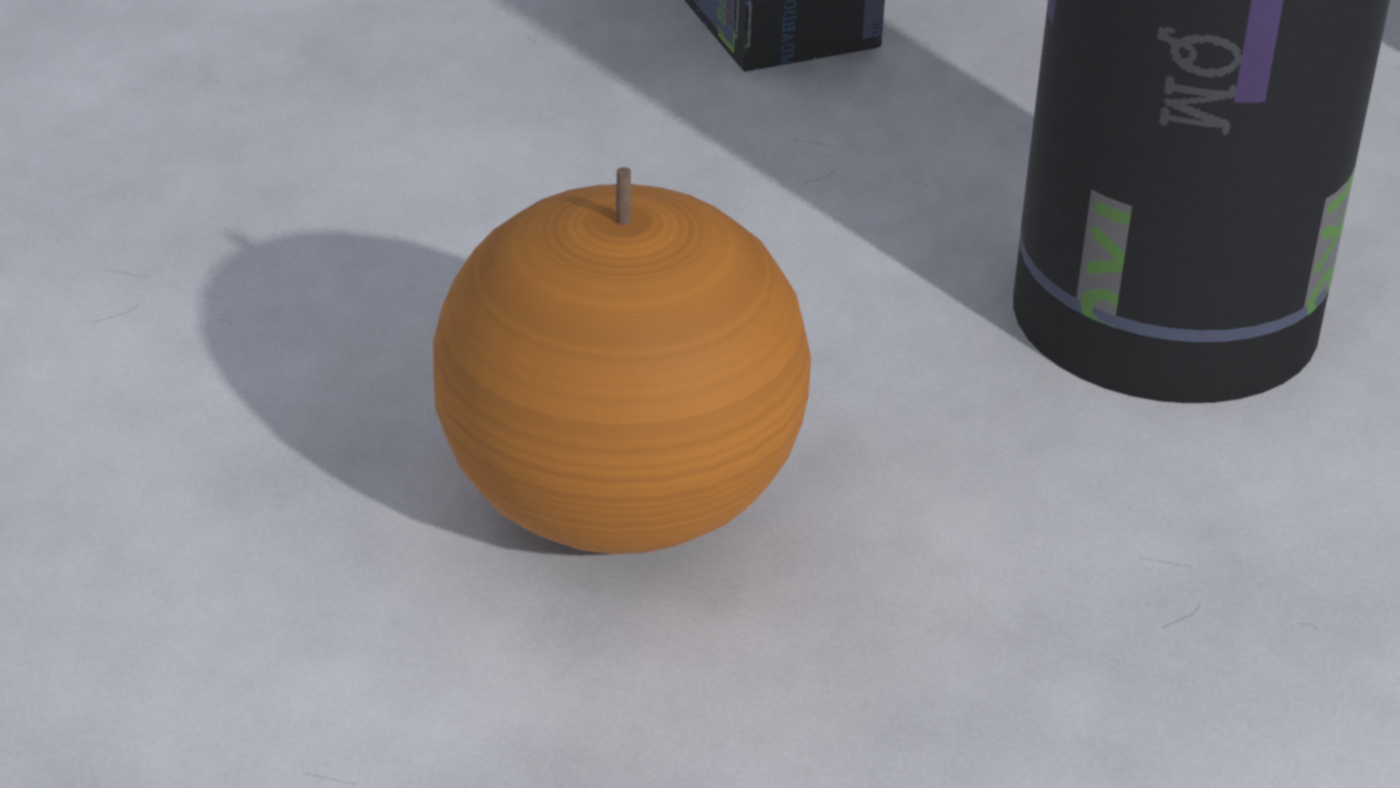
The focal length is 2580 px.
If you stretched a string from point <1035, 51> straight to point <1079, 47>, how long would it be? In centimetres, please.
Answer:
14.5 cm
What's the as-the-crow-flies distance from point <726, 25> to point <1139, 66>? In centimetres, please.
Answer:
16.4 cm
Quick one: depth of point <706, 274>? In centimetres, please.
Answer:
43.7 cm
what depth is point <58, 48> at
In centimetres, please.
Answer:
61.2 cm
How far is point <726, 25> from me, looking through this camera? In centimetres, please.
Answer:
61.5 cm
